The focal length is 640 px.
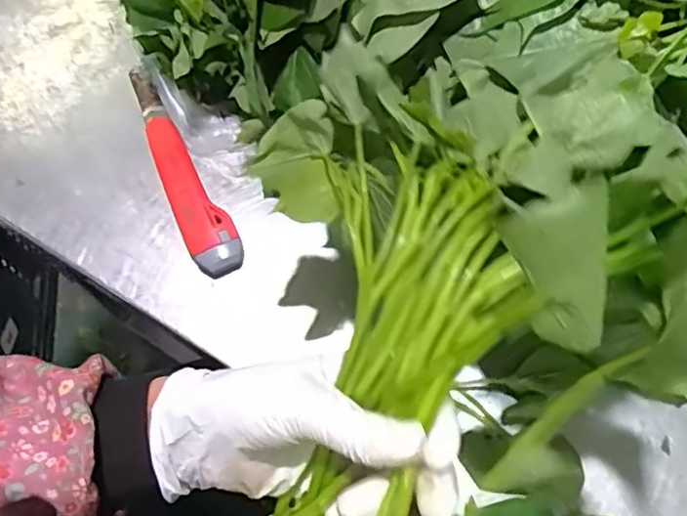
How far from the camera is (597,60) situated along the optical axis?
0.36m

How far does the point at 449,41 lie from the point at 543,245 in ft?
0.61

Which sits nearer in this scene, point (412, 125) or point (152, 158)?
point (412, 125)

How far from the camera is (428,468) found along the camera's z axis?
0.918 feet

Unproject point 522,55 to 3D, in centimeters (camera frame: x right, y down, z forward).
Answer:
(10.0, -11.4, 36.6)

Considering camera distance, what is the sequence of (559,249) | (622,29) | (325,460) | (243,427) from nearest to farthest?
(559,249)
(243,427)
(325,460)
(622,29)

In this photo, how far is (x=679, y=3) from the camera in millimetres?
355

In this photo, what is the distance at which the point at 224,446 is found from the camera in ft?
0.97

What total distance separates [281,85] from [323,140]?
4.50 inches

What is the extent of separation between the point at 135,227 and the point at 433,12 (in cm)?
26.8

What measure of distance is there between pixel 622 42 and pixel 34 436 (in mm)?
369

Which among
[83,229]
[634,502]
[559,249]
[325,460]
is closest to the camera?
[559,249]

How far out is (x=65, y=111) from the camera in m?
0.51

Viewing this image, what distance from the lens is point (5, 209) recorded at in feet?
1.61

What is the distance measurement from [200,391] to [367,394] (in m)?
0.08

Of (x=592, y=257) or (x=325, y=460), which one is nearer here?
(x=592, y=257)

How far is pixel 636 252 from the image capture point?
266mm

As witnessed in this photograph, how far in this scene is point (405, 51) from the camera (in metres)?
0.37

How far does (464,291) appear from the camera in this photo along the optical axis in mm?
294

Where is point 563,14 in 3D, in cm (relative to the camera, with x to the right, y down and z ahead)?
(12.0, -13.3, 35.8)

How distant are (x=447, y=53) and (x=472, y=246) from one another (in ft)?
0.45

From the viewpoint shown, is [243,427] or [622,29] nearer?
[243,427]

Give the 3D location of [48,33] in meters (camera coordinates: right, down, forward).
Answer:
(-0.256, -0.194, 0.543)
